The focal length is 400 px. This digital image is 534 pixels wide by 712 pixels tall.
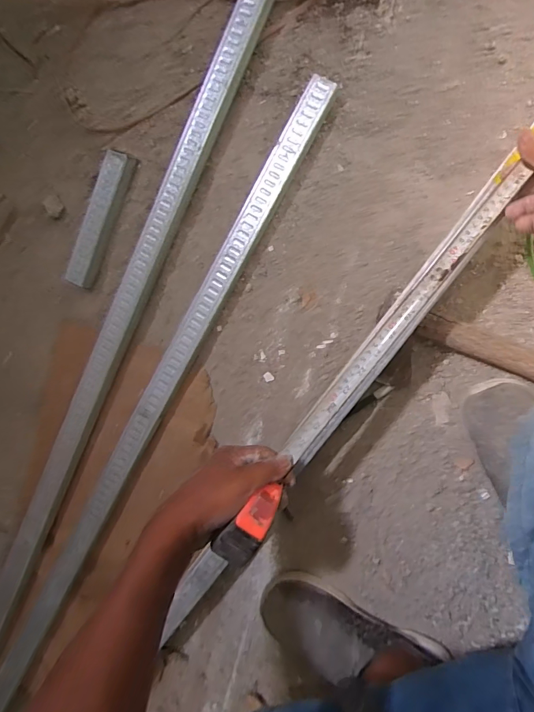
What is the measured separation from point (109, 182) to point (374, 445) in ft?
1.61

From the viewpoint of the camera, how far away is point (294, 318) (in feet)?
1.69

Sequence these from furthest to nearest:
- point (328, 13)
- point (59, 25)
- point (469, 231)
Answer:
1. point (59, 25)
2. point (328, 13)
3. point (469, 231)

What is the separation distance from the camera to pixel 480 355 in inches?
17.14

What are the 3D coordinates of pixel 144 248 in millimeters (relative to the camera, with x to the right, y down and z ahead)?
(-153, -148, 527)

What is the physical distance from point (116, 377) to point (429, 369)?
0.42m

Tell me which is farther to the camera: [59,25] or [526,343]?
[59,25]

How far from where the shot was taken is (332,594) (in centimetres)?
56.3

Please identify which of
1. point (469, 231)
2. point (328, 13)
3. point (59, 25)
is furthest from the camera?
point (59, 25)

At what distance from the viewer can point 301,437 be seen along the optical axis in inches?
17.03

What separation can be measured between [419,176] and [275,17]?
27.1cm

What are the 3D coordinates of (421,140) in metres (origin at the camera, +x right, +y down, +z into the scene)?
(0.193, -0.270, 0.438)

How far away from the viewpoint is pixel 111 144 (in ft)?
1.75

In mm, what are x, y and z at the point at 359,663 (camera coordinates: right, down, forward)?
(115, 345, 487)

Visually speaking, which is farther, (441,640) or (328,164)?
(441,640)

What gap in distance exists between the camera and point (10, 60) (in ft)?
1.80

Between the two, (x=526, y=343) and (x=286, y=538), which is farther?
(x=286, y=538)

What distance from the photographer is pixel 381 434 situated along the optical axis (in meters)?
0.51

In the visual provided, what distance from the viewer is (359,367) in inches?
16.22

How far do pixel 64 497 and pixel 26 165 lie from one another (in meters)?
0.47

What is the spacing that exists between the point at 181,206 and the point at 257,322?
0.587 feet

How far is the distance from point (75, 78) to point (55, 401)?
0.47m

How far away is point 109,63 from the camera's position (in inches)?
20.14
